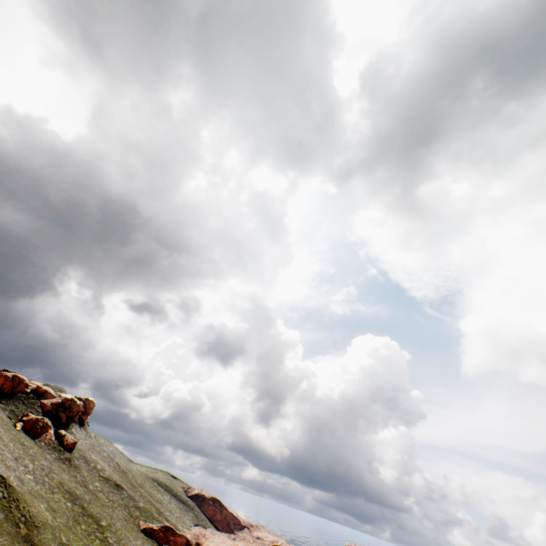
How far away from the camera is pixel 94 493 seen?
55906 mm

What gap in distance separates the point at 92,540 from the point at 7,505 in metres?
17.2

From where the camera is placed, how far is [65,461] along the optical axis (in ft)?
190

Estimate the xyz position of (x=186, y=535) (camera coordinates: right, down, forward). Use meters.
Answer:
(-20.66, 62.58, 65.12)

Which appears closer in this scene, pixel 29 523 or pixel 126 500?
pixel 29 523

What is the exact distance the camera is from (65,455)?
58938 millimetres

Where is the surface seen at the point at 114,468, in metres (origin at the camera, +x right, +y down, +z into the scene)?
(-43.37, 53.65, 74.81)

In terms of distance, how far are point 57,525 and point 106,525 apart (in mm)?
14930

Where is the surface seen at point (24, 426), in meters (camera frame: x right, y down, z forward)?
(-52.78, 32.50, 57.94)

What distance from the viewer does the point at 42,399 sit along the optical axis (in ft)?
222

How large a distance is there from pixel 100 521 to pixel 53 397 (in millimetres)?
35784

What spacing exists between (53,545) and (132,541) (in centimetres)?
2328

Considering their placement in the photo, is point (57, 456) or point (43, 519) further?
point (57, 456)

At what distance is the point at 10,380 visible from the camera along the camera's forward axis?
212 ft

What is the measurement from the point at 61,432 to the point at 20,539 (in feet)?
129

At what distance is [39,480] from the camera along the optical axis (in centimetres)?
4550

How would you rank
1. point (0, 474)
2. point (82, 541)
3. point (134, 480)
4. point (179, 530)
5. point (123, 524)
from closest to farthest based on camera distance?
point (0, 474) → point (82, 541) → point (123, 524) → point (179, 530) → point (134, 480)

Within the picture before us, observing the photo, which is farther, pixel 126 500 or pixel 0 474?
pixel 126 500

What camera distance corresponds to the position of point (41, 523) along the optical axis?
112 ft

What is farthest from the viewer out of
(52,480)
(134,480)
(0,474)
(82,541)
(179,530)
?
(134,480)

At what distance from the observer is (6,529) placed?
98.2 feet

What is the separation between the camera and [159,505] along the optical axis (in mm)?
76375

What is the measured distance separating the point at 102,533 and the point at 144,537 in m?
15.1
